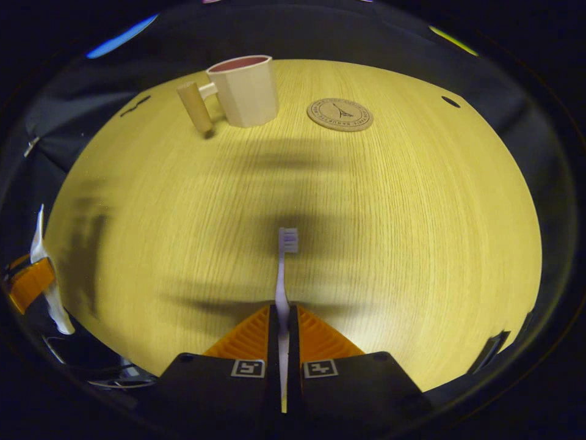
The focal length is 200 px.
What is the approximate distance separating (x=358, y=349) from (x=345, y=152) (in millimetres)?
219

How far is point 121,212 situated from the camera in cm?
20.4

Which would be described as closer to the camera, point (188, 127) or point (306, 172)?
point (306, 172)

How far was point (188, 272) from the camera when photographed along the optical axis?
0.172 m

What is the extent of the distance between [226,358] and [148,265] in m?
0.176

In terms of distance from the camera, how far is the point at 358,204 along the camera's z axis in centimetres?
19.2

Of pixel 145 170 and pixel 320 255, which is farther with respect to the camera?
pixel 145 170

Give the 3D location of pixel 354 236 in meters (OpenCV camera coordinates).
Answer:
(0.059, 0.018, 0.180)

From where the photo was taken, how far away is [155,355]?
133 mm

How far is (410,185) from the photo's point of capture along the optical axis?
0.652 ft

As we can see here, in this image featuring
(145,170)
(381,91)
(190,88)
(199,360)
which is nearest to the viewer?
(199,360)

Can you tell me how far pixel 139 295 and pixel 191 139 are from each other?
25.2cm

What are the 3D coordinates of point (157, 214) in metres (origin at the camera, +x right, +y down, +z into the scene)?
(-0.164, -0.008, 0.198)

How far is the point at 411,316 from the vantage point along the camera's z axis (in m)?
0.147

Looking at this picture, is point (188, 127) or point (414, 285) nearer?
point (414, 285)

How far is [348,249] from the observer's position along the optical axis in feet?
0.578

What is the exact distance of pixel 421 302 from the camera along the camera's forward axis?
5.97 inches

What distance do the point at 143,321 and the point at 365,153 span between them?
35.3 centimetres

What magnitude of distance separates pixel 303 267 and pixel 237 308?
0.075 m

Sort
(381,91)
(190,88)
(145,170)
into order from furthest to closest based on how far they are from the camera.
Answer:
(381,91) > (145,170) > (190,88)

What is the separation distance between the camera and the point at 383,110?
0.248 meters

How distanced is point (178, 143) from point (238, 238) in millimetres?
200

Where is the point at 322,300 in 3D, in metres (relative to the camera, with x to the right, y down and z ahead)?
(0.028, 0.081, 0.160)
